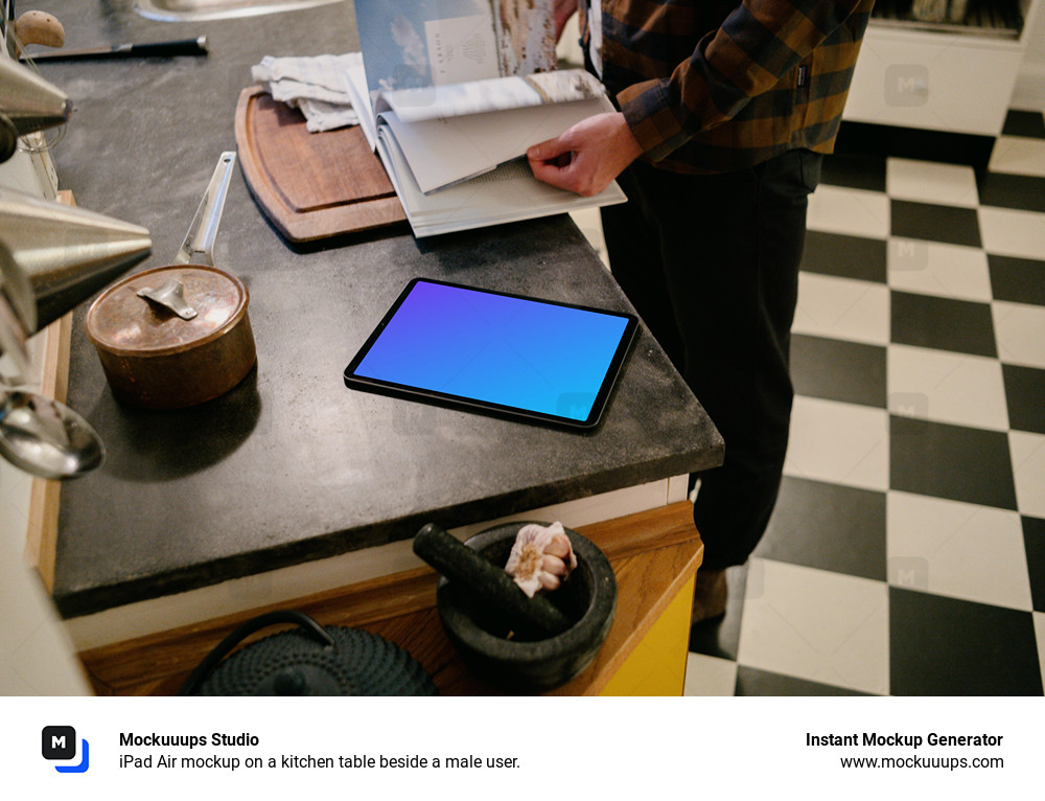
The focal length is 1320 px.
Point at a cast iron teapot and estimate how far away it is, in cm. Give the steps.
Pixel: (308, 662)
Edge pixels: (202, 662), (419, 664)
Apparent size = √((419 − 202)² + (664 − 662)²) = 217 px
Physical size ≈ 16.2 cm
Depth = focal length × physical size ÷ apparent size = 1320 × 16.2 ÷ 217 = 98.5 cm
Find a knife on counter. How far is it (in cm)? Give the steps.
Pixel: (128, 50)
Edge pixels: (21, 56), (205, 46)
Apparent size = √((205 − 21)² + (56 − 46)²) = 184 px
Physical size ≈ 23.4 cm
Depth = focal length × physical size ÷ apparent size = 1320 × 23.4 ÷ 184 = 167.9 cm
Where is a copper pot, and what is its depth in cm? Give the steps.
Pixel: (178, 321)
Edge pixels: (144, 405), (234, 154)
Apparent size = √((234 − 144)² + (405 − 154)²) = 267 px
Physical size ≈ 22.6 cm
Depth = focal length × physical size ÷ apparent size = 1320 × 22.6 ÷ 267 = 111.7 cm
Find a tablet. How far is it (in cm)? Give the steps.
Pixel: (495, 353)
Edge pixels: (364, 345), (621, 362)
Apparent size = √((621 − 364)² + (362 − 345)²) = 258 px
Physical size ≈ 23.1 cm
Depth = focal length × physical size ÷ apparent size = 1320 × 23.1 ÷ 258 = 118.2 cm
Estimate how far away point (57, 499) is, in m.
1.066
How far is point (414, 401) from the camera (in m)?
1.144
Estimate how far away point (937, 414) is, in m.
2.033
